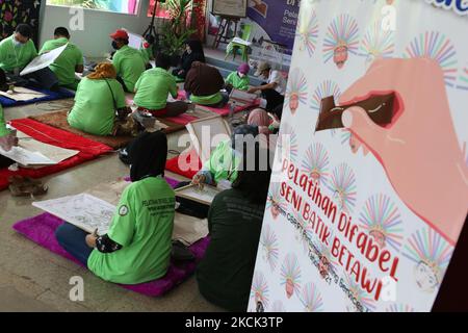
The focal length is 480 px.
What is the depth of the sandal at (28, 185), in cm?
347.3
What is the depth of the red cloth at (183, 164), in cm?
457.8
